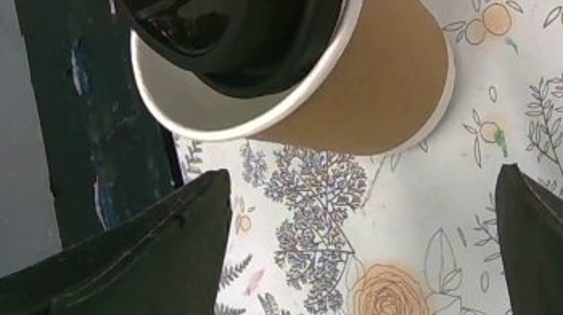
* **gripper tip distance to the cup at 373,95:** 43 millimetres.
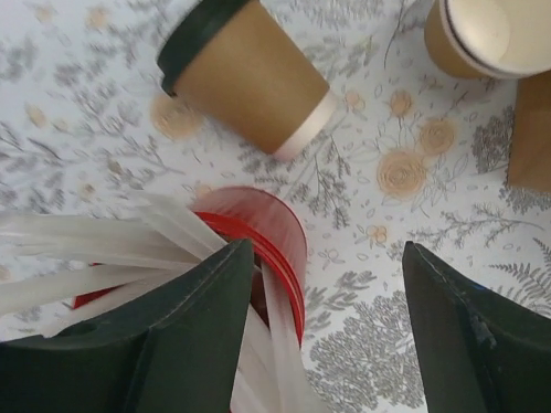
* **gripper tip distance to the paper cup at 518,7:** 240 millimetres.
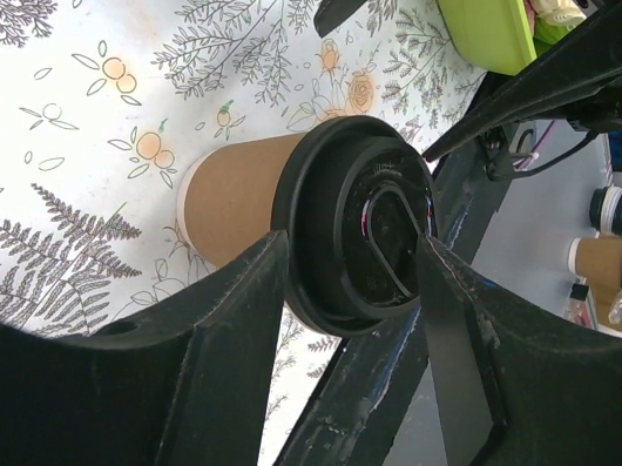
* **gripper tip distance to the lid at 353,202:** 19 millimetres.
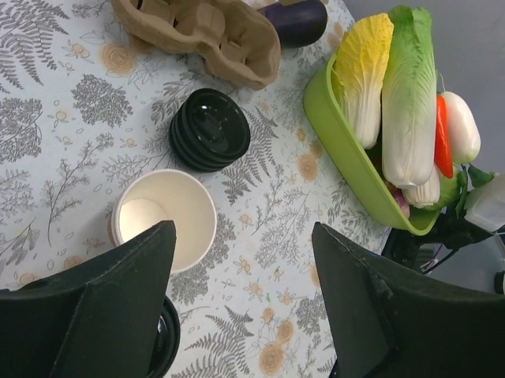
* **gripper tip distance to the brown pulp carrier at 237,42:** 364 millimetres.
